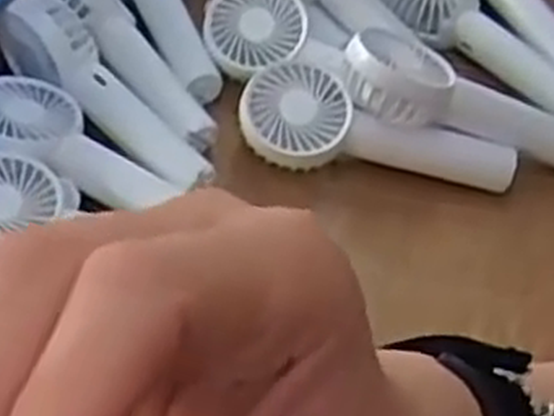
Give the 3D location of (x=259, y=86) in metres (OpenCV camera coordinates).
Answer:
(-0.009, -0.062, 0.555)

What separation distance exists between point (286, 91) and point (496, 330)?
16.1 cm

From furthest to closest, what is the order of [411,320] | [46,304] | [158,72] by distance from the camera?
[158,72], [411,320], [46,304]

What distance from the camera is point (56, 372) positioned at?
0.467 ft

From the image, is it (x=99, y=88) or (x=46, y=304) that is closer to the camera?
(x=46, y=304)

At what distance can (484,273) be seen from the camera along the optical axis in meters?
0.523

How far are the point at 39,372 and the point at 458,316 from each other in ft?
1.292

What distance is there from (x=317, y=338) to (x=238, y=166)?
15.68 inches

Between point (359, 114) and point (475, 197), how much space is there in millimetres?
78

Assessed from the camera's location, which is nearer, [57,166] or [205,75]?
[57,166]

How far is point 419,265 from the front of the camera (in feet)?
1.722

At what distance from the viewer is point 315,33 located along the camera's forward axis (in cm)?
60.6

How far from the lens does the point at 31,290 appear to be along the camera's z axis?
0.158 m

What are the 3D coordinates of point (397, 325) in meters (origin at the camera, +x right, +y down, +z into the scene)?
(0.058, 0.057, 0.516)

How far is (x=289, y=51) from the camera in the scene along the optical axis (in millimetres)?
595

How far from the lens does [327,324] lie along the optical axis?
0.581ft

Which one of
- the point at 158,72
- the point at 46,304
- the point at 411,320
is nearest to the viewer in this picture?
the point at 46,304

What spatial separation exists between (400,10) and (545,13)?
0.088 metres

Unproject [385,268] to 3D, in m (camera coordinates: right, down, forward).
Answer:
(0.053, 0.030, 0.519)

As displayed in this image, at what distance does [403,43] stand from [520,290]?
0.147m

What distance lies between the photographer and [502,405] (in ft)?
0.938

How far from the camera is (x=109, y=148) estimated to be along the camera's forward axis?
0.536m

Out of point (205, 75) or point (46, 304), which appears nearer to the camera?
point (46, 304)
